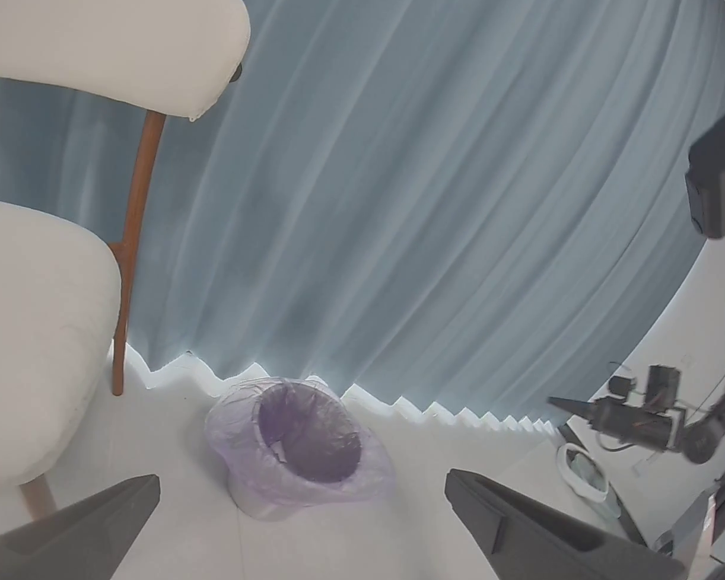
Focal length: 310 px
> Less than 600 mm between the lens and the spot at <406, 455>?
No.
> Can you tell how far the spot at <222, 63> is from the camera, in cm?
The spot at <222, 63> sits about 24.6 cm away.
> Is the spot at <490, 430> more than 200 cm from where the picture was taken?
No.
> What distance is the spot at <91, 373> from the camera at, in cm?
Estimated at 17.1 cm.
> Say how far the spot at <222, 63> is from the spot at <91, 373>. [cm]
Just about 30.8 cm.
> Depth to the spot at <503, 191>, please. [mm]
Maybe 740 mm.
